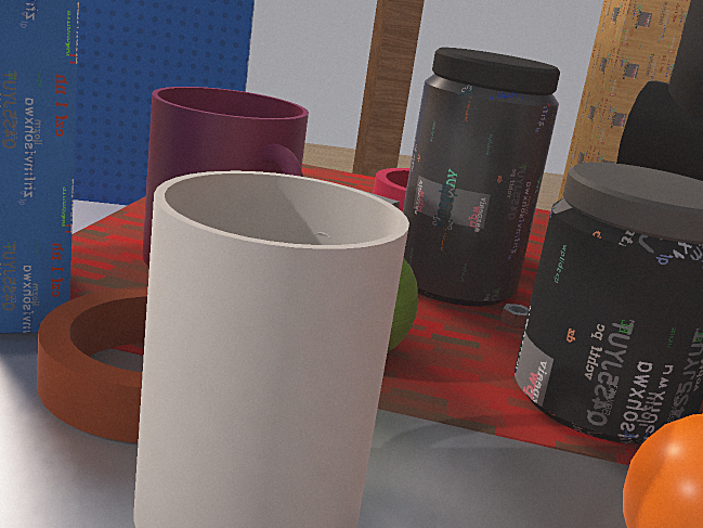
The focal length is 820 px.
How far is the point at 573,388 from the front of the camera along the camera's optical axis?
364mm

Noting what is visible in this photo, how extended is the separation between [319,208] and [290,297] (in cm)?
7.2

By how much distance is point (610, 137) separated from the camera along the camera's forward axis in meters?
2.637

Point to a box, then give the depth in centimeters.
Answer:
(27, 129), 35.6 centimeters

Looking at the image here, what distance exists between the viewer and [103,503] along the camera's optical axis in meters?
0.283

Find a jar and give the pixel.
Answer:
[477,174]

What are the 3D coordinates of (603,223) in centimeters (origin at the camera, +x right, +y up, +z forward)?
(10.7, 1.7, 34.7)

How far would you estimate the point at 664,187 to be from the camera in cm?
36.4

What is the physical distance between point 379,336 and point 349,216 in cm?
5.4

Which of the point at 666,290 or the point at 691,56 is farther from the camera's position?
the point at 691,56

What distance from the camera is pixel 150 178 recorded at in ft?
1.563

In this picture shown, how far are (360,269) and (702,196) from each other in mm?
201

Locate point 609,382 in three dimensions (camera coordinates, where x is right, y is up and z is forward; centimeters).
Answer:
(11.2, -5.1, 35.5)

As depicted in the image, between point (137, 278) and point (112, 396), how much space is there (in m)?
0.167

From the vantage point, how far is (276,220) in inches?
11.47

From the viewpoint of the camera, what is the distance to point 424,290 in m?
0.499

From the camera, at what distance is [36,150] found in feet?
1.183

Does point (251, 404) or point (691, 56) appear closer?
point (251, 404)

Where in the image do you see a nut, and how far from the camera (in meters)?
(515, 316), 0.476 meters
